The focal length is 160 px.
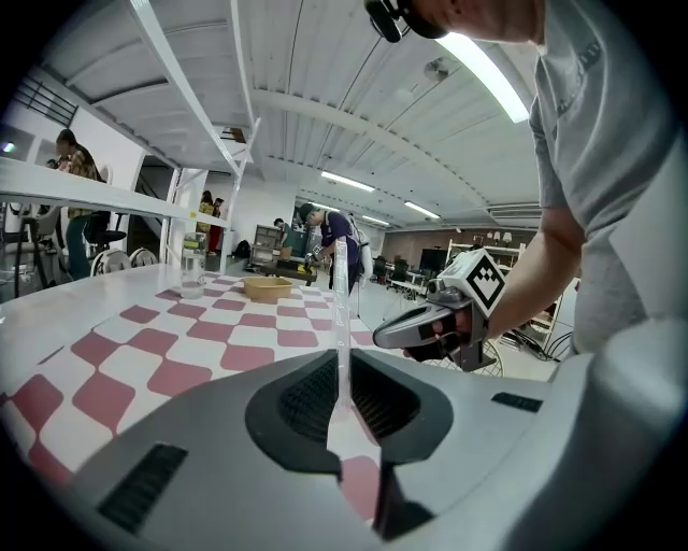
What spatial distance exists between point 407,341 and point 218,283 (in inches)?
25.17

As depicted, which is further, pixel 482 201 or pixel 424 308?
pixel 482 201

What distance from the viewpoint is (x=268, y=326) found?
0.340m

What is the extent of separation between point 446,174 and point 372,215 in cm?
275.7

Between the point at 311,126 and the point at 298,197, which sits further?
the point at 298,197

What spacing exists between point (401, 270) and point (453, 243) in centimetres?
172.7

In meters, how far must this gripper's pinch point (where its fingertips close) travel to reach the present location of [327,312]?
0.407

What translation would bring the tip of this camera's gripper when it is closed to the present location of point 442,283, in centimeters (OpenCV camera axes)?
(14.2, -3.6, 11.7)

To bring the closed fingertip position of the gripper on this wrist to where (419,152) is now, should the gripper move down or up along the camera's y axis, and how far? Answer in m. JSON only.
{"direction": "up", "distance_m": 2.014}

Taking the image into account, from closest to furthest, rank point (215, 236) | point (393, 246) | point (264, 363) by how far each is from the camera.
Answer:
point (264, 363)
point (215, 236)
point (393, 246)

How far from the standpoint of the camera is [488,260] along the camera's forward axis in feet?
0.566

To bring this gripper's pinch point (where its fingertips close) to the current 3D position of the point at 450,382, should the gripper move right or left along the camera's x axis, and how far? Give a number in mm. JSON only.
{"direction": "right", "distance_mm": 40}

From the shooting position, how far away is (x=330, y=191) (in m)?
4.631

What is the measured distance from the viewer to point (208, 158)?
0.771m

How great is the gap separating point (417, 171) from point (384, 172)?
29.07 inches

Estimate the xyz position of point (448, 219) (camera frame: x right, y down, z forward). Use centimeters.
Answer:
(324.6, -165.9, 443.1)

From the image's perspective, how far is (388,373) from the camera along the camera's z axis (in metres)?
0.070

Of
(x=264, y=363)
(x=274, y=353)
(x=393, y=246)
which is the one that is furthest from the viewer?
(x=393, y=246)

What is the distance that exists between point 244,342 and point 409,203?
14.275 ft

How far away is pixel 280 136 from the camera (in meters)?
2.411

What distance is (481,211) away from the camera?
10.947ft

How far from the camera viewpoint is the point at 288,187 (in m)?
4.399

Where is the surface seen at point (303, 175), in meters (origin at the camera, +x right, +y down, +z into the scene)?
(-1.082, -2.585, 3.935)

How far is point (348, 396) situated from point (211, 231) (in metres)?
4.904

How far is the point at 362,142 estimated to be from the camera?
93.77 inches

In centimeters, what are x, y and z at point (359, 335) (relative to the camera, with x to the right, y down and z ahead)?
(3.9, 16.0, 39.8)

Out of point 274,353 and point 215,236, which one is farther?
point 215,236
